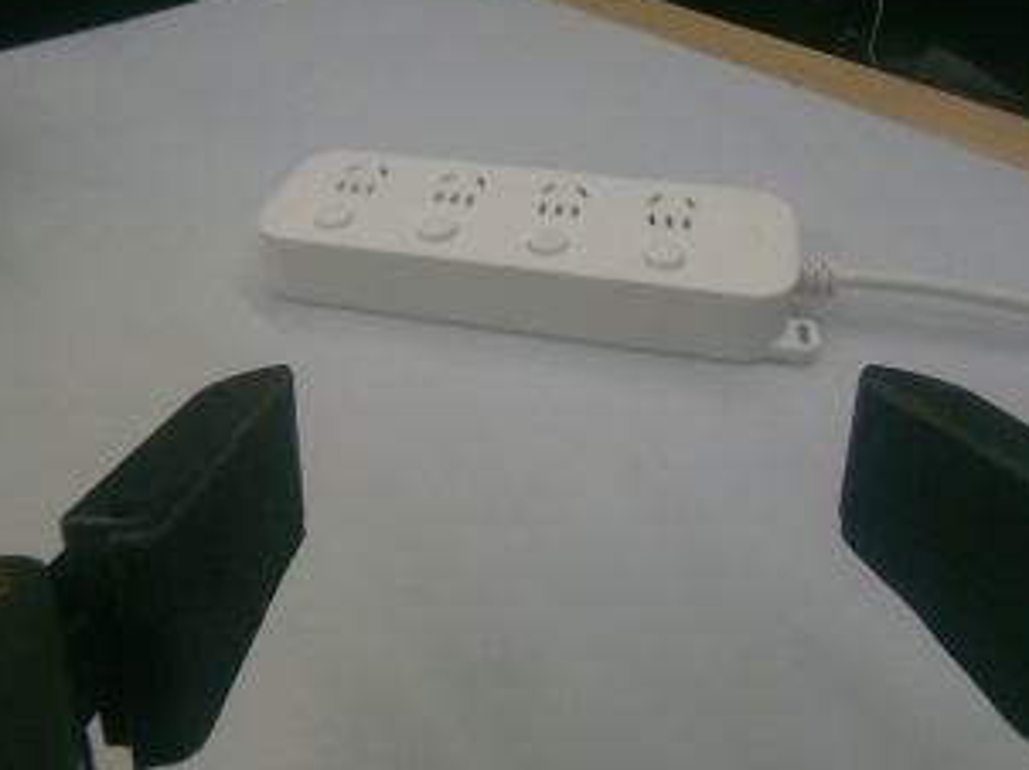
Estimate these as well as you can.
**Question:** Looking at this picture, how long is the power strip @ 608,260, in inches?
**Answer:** That's around 8 in.

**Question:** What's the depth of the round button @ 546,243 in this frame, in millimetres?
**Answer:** I'd say 267 mm.

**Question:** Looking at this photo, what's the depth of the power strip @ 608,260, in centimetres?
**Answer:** Close to 26 cm.

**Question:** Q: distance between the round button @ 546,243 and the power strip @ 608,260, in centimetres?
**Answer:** It comes to 2 cm.

